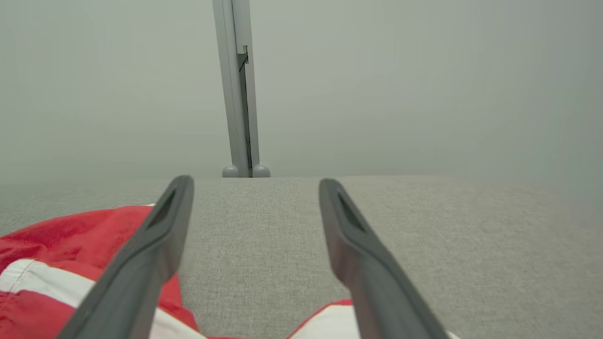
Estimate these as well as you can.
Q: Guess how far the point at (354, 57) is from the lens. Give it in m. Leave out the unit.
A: 0.606
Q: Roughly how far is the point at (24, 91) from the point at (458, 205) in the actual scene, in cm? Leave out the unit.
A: 83.7
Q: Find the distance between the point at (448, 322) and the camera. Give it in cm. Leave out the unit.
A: 22.2
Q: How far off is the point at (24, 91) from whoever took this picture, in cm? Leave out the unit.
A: 61.5
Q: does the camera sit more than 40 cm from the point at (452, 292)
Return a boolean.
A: False
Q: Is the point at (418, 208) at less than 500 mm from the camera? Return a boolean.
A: True
